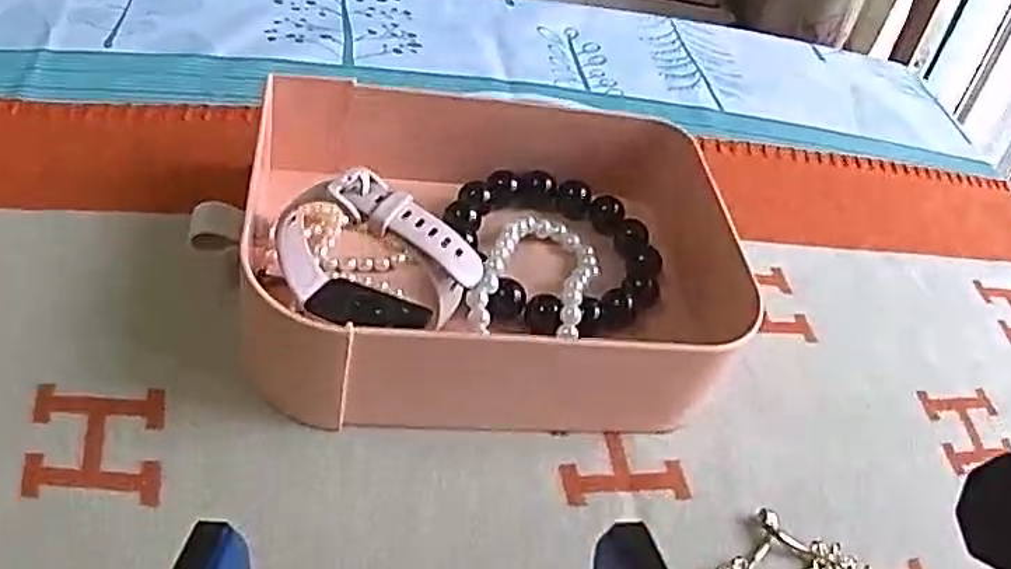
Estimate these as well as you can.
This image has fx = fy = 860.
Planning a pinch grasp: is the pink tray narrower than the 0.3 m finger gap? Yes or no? yes
